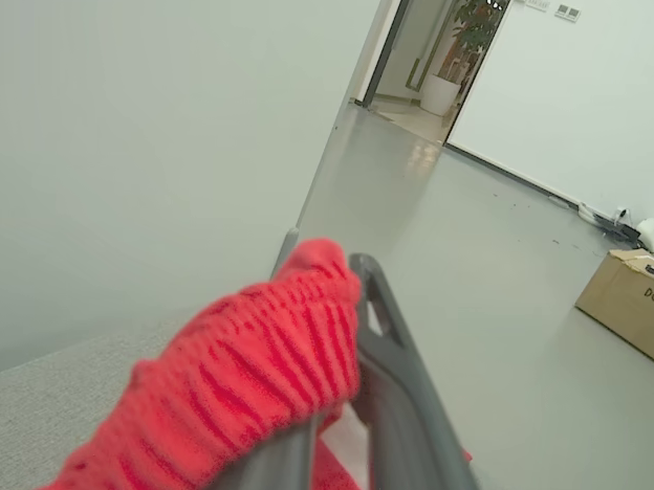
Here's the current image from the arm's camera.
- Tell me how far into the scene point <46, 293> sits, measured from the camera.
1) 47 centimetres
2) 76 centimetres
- 2) 76 centimetres
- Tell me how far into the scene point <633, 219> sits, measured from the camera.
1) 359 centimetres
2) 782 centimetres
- 1) 359 centimetres
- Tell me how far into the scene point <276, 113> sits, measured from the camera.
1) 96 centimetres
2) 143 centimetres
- 1) 96 centimetres
